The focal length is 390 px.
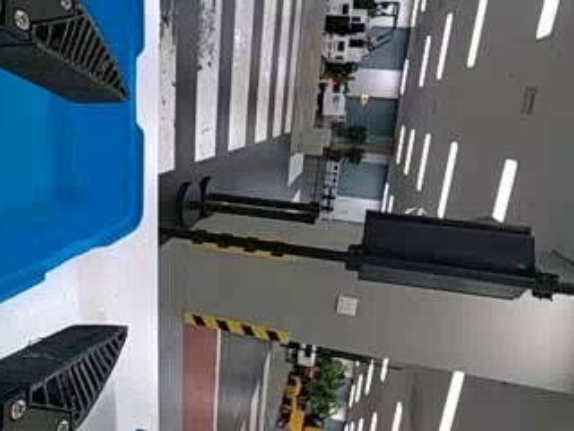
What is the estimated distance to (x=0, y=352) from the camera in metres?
0.372

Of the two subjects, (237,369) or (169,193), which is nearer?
(169,193)

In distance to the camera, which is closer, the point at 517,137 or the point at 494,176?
the point at 517,137

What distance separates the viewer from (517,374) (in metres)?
2.505

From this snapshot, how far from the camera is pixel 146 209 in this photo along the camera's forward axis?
0.614 meters

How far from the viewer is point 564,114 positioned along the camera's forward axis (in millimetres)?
3247

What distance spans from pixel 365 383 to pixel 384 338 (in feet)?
24.170

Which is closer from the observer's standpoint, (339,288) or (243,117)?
(339,288)

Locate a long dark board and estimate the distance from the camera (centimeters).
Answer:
(443,257), 170.7 centimeters

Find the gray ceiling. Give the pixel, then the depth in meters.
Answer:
(571,115), 3.147 meters

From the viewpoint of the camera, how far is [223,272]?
8.878ft

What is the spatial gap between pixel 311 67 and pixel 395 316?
5.638 metres

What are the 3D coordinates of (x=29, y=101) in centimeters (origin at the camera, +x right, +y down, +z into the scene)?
(-25.1, -11.1, 36.4)

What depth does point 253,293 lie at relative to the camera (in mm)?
2704

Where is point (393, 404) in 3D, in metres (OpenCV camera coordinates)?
(1.946, 3.474, 7.181)

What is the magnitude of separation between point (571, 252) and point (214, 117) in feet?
9.191

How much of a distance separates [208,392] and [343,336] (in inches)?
70.44

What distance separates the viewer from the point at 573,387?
8.047ft

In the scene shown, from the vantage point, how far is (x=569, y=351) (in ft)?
7.870

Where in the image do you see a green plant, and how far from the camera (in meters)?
(325, 392), 10.218 meters
